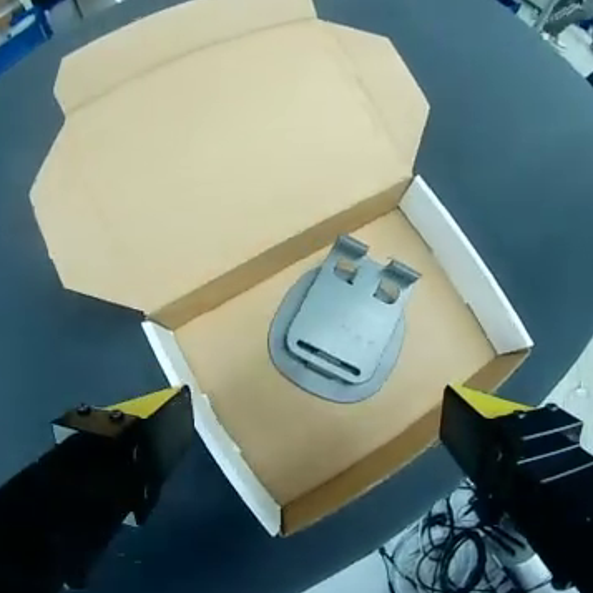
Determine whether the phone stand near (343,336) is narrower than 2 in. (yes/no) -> No.
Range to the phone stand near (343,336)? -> ~8.7 in.
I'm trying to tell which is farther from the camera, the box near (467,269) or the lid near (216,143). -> The box.
